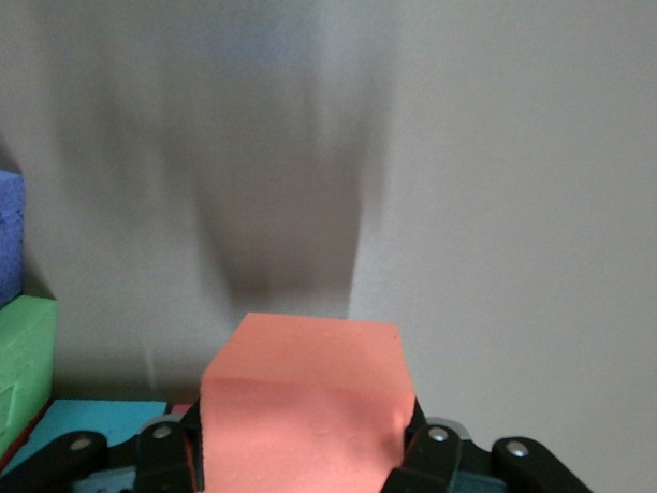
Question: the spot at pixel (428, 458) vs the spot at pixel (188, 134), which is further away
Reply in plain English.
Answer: When the spot at pixel (428, 458) and the spot at pixel (188, 134) are compared by camera distance, the farther is the spot at pixel (188, 134).

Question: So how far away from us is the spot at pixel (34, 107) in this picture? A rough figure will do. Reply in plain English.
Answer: Seen from the camera, the spot at pixel (34, 107) lies at a depth of 178 mm.

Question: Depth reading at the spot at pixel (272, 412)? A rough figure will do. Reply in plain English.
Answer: Looking through the camera, the spot at pixel (272, 412) is about 118 mm away.

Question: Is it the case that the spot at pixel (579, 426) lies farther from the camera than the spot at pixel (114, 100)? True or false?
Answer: True

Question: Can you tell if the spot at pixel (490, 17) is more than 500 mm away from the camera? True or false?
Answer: False

